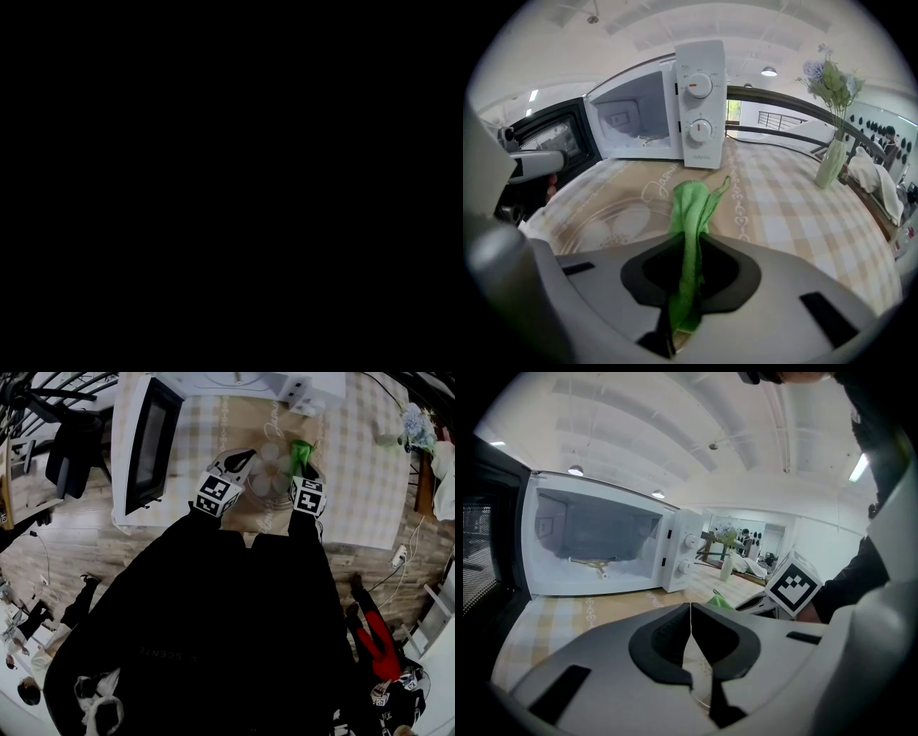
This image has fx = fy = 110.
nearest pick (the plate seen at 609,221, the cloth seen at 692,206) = the cloth
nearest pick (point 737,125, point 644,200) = point 644,200
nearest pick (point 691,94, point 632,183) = point 691,94
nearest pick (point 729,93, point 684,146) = point 684,146
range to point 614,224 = 14.4 centimetres
